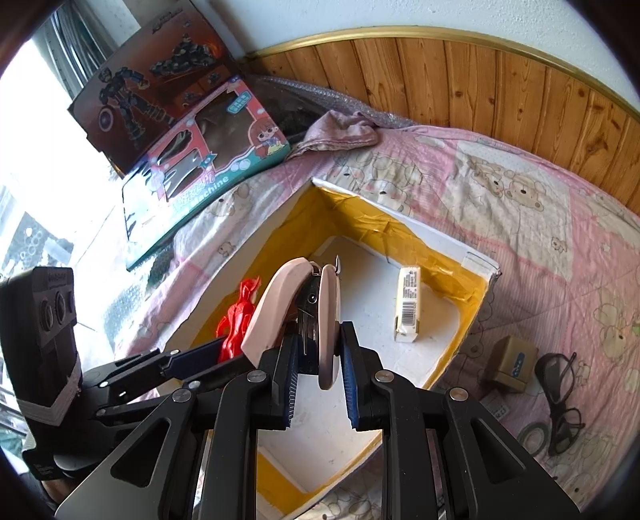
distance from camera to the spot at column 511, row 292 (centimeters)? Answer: 24.6 centimeters or so.
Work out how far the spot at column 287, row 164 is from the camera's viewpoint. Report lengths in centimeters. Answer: Estimated at 46.1 centimeters.
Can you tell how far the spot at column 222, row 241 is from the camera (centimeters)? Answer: About 43.4 centimeters from the camera.
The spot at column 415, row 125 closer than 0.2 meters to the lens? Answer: no
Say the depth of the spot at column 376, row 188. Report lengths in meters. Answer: About 0.396 meters from the camera.
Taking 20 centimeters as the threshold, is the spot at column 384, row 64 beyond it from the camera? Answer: yes
